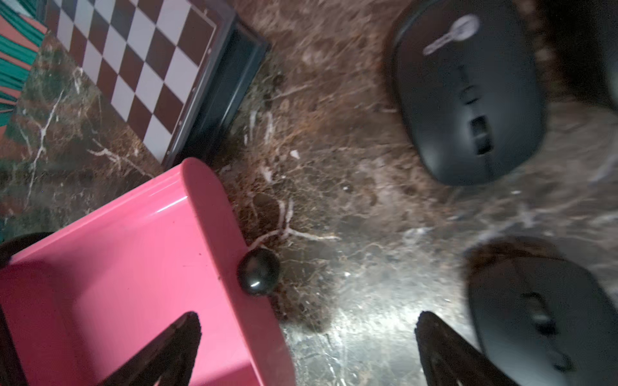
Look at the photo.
(1) Which of the small black round knob at (258,267) and the pale round logo at (466,24) has the smaller distance to the fingertips?
Solution: The small black round knob.
(2) Would you say the end effector should go up or down, in its camera view, to point directly at the black mouse at (466,91)?
Solution: Up.
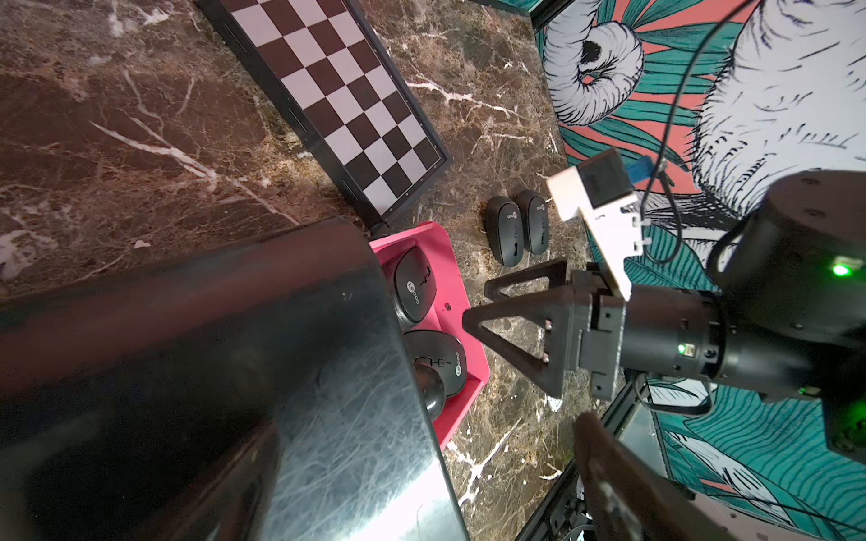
(3) Would you say the end effector should go up or down, in its camera view, to point directly at the chessboard at (308,48)?
Solution: Up.
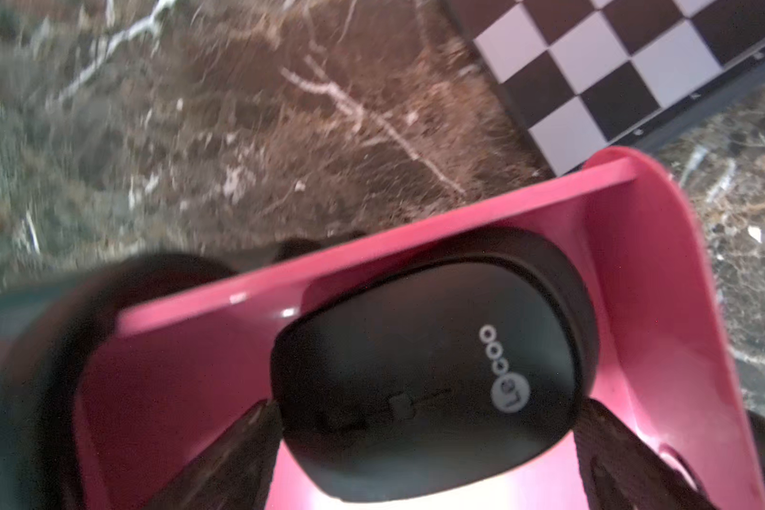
(4) Would you say the end effector should go up or down, in its camera view, to point directly at the black mouse at (433,379)?
Solution: Up.
